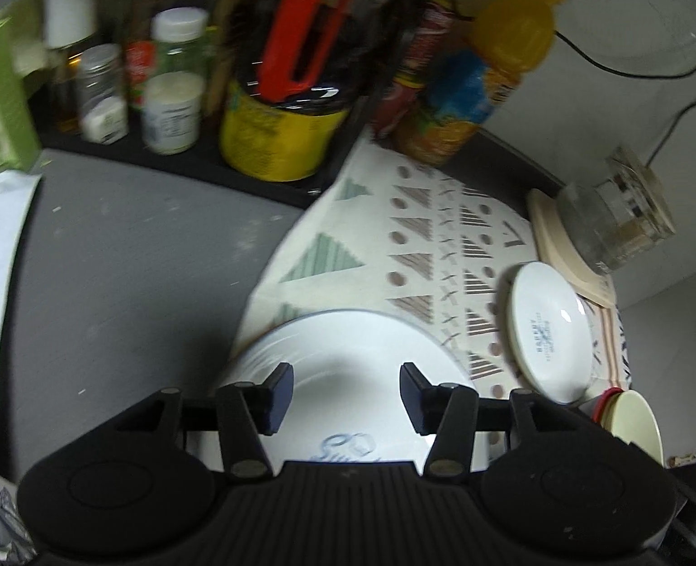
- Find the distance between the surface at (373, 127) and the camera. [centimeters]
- 35.8 cm
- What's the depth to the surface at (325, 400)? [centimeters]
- 22.3 cm
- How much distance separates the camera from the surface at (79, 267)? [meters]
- 0.200 m
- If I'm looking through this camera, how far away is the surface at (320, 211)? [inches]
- 10.1 in
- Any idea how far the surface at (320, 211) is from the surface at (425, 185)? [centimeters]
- 16.8 cm
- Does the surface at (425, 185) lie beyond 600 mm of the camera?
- No
